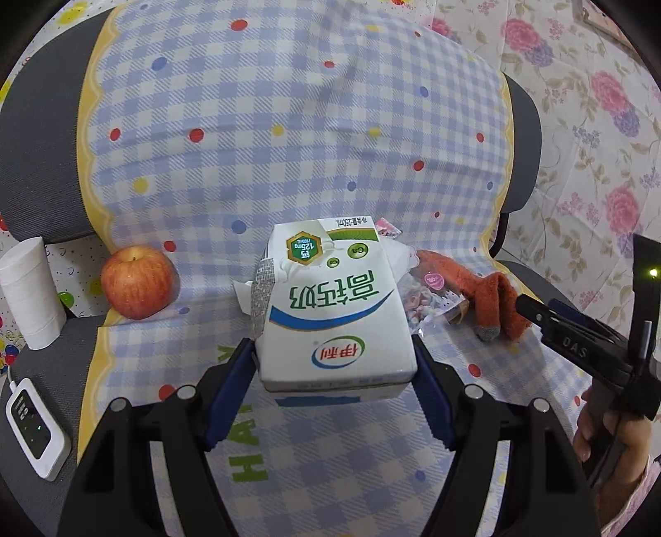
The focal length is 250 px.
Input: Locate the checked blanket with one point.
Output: [288, 124]
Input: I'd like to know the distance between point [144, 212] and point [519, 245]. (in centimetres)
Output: roughly 72.5 centimetres
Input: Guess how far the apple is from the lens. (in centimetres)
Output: roughly 18.3 centimetres
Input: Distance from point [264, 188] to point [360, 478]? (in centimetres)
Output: roughly 24.2 centimetres
